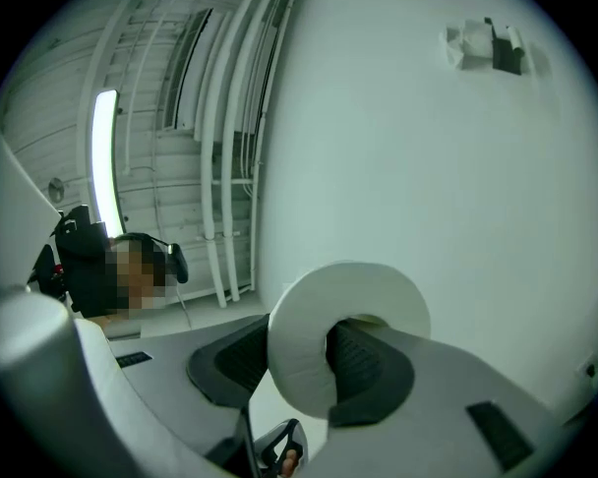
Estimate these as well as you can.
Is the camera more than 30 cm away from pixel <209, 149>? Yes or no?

yes

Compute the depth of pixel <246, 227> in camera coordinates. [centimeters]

145.9 cm, roughly.

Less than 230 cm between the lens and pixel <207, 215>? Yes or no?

yes

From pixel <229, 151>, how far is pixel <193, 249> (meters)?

roughly 0.935 m

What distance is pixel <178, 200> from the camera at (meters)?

Close to 0.997 m.

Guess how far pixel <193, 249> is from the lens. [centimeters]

Roughly 123.1 cm from the viewpoint.

